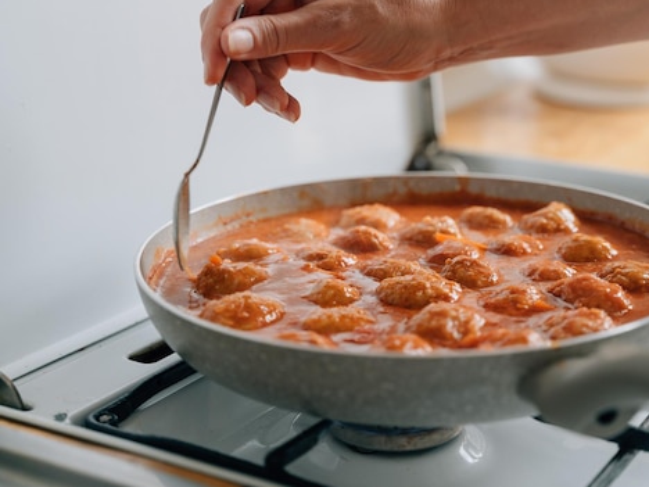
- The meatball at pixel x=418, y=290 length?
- 42 millimetres
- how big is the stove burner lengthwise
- 59 millimetres
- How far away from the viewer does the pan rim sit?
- 724 millimetres
